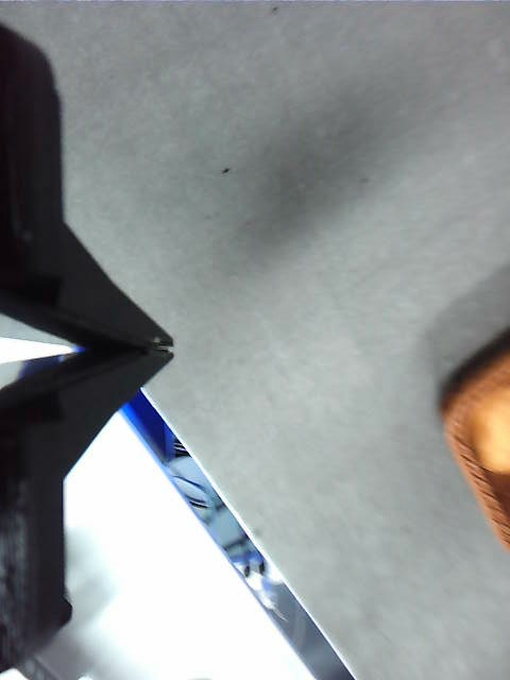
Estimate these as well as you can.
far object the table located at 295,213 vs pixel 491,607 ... pixel 491,607
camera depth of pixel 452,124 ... 42 centimetres
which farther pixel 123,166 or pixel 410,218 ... pixel 410,218
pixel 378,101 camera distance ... 40 centimetres
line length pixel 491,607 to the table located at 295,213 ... 49 centimetres
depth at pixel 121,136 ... 35 centimetres
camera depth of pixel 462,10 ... 41 centimetres
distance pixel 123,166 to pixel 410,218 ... 25 centimetres
